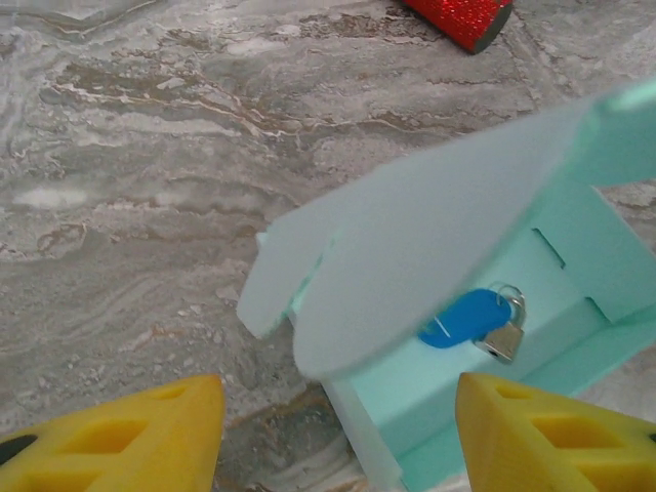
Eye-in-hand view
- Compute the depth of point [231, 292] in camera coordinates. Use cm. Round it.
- 19 cm
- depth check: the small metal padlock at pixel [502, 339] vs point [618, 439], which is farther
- the small metal padlock at pixel [502, 339]
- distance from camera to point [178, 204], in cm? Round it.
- 21 cm
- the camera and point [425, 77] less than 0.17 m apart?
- no
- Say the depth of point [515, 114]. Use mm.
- 272 mm
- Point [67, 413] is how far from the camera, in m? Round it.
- 0.16 m
